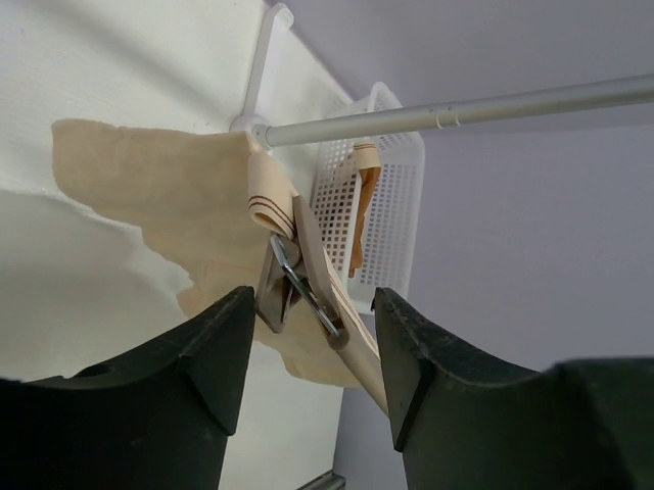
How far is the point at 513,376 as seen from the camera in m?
0.067

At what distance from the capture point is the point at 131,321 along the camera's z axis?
0.388 metres

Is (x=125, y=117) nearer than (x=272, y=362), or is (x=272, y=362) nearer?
(x=125, y=117)

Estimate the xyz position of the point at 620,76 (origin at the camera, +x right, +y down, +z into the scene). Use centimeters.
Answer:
(40.9, -24.6, 55.7)

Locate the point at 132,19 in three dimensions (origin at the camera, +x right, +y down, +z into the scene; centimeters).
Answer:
(-18.2, -21.3, 36.4)

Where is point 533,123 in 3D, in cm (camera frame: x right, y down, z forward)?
(37.0, -23.2, 71.9)

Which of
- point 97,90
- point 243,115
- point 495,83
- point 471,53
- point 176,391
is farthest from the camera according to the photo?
point 495,83

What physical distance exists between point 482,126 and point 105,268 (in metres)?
0.688

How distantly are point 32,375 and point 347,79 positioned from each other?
0.594 metres

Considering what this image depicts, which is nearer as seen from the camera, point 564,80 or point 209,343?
point 209,343

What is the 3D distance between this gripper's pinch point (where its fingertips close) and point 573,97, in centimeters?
28.0

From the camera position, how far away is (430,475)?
0.076 m

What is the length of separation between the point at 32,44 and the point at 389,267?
24.19 inches

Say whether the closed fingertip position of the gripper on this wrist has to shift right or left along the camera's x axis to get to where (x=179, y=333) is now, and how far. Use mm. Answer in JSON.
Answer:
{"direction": "left", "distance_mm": 31}

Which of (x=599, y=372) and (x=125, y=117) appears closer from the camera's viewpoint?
(x=599, y=372)

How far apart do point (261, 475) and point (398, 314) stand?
58.4cm

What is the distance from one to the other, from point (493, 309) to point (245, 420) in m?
0.475

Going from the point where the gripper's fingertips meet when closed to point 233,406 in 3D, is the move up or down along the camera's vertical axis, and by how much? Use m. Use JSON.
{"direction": "down", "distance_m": 0.029}

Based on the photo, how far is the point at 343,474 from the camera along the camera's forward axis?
32.37 inches

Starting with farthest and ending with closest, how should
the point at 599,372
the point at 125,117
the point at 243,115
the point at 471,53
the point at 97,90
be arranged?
the point at 471,53 > the point at 243,115 > the point at 125,117 > the point at 97,90 > the point at 599,372

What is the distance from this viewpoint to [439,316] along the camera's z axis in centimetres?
78.1

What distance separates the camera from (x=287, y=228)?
0.146m

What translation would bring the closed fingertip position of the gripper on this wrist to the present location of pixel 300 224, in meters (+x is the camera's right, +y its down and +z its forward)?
(-0.005, -0.026, 0.000)

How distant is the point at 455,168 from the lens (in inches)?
31.91

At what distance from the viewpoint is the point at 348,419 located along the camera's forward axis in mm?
828

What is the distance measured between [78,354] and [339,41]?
1.691 feet

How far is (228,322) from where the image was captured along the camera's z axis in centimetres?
10.9
